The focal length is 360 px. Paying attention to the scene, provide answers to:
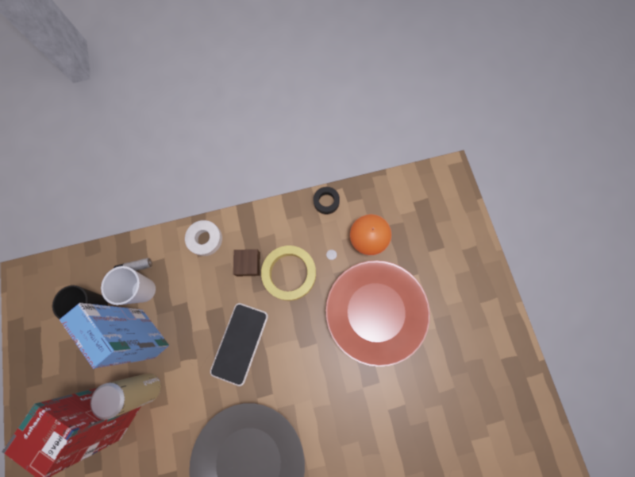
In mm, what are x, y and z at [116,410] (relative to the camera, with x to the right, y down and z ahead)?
(-310, 265, 552)

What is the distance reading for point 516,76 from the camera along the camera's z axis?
1867 mm

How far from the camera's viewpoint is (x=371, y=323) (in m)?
0.698

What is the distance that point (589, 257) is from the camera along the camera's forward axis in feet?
5.333

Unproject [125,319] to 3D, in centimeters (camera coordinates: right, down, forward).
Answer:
(-33.5, 14.2, 62.7)

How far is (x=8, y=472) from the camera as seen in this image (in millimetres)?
658

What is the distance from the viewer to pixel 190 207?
1.748 meters

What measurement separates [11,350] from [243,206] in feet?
1.763

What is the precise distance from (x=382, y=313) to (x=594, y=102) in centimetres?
188.7

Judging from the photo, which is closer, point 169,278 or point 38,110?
point 169,278

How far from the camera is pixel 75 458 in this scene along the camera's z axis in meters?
0.537

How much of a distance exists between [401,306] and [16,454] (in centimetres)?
63.6

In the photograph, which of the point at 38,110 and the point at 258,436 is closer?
the point at 258,436

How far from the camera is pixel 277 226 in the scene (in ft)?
2.483

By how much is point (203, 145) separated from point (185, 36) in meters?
0.690

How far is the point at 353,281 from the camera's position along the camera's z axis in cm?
71.1

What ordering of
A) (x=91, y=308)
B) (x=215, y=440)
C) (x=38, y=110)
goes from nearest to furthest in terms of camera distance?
(x=91, y=308), (x=215, y=440), (x=38, y=110)
